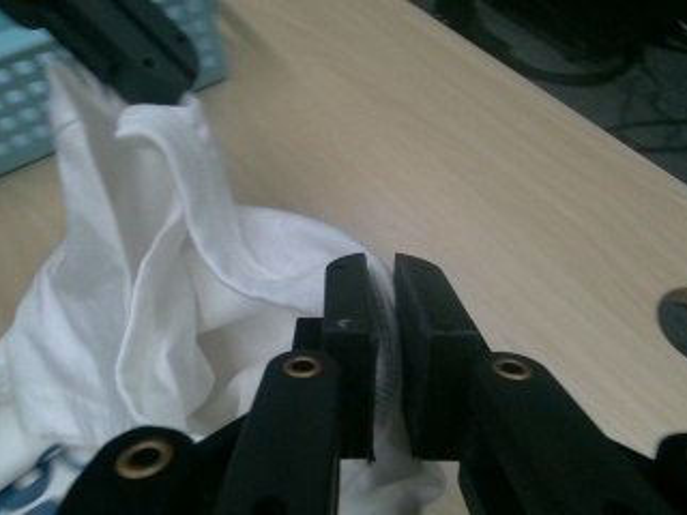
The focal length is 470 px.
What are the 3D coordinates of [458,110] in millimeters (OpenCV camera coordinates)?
(89, -115, 365)

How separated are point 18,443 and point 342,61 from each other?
354 millimetres

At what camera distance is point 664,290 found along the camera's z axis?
277mm

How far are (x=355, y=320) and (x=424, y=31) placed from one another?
415mm

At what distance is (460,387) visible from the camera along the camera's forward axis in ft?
0.246

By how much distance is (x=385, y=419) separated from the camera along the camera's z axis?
3.54 inches

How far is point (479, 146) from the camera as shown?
1.125ft

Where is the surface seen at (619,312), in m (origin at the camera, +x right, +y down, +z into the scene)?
(0.158, 0.031, 0.270)

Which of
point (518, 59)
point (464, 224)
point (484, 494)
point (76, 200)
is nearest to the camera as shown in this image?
point (484, 494)

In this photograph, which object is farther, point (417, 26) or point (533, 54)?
point (533, 54)

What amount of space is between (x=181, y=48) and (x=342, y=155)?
0.209 meters

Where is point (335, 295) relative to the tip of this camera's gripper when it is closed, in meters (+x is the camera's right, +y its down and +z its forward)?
(-0.007, 0.000, -0.028)

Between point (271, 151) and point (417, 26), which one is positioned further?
point (417, 26)

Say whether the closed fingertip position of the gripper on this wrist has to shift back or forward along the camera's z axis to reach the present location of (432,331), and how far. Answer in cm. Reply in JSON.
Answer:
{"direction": "back", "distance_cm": 3.8}

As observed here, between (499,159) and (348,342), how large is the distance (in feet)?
0.973

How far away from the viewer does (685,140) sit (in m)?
1.282

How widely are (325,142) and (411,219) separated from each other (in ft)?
0.309

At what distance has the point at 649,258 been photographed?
289mm

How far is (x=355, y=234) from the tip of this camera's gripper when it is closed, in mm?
192

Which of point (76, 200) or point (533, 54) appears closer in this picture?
point (76, 200)

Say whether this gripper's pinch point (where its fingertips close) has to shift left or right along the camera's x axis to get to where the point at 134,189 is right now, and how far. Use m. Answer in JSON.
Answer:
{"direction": "left", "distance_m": 0.068}

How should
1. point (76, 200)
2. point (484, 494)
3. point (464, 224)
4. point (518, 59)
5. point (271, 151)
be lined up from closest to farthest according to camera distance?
point (484, 494)
point (76, 200)
point (464, 224)
point (271, 151)
point (518, 59)

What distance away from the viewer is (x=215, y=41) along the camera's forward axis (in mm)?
359

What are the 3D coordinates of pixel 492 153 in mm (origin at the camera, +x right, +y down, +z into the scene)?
(108, -75, 339)

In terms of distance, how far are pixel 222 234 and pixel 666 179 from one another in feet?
1.066

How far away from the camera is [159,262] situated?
5.64 inches

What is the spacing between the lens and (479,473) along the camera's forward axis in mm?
70
